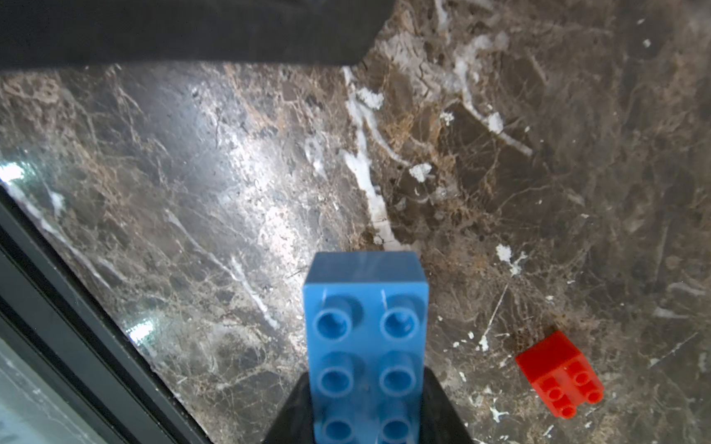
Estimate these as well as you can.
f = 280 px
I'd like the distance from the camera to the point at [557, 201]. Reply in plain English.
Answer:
I'd estimate 13.9 centimeters.
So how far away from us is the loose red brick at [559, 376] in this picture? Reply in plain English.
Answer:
14.9 centimeters, roughly.
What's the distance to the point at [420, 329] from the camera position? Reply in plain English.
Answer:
The camera is 7.1 centimeters from the point at [420, 329].
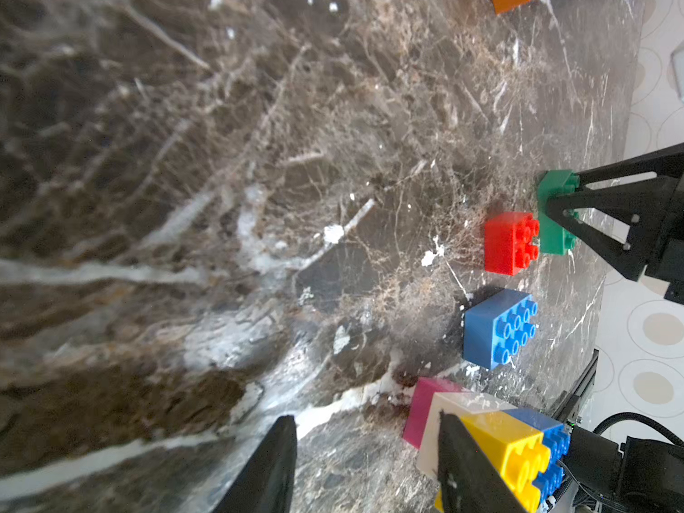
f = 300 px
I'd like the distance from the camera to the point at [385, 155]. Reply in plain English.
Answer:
I'd estimate 12.6 centimeters.
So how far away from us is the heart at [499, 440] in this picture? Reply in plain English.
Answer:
10.3 centimeters, roughly.
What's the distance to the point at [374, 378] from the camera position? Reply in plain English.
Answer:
The camera is 13.7 centimeters from the point at [374, 378].
